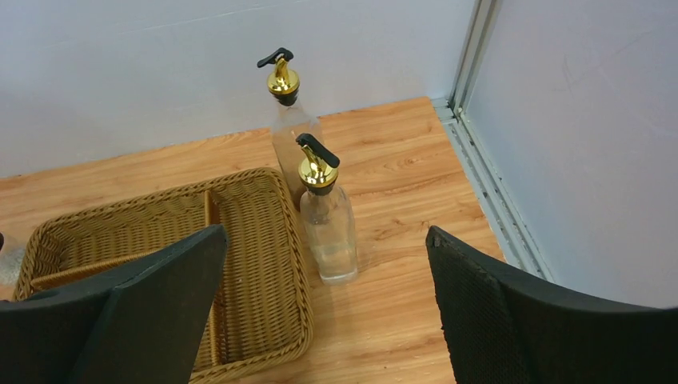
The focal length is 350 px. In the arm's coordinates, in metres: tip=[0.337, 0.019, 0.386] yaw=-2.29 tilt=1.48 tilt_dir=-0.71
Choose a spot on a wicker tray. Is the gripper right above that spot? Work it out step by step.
Wicker tray: at (257, 335)
Going straight down, the gripper lands at: (355, 366)
Offset right in the picture: about -0.134 m
Offset up in the picture: about 0.038 m
Picture right, in the arm's axes = (cos(yaw), sin(yaw)) = (cos(-2.29), sin(-2.29)) = (-0.659, -0.752)
Picture up, in the arm's axes = (-sin(yaw), cos(yaw)) = (0.752, -0.659)
Move = offset right * picture right + offset up * picture up = -0.134 * (-0.659, -0.752) + 0.038 * (0.752, -0.659) = (0.117, 0.076) m
Goal = tip + move = (0.337, 0.019) + (0.117, 0.076) = (0.454, 0.095) m
Distance to move = sqrt(0.117^2 + 0.076^2) = 0.140 m
Lined up (within 0.02 m)? 0.140 >= 0.02, so no
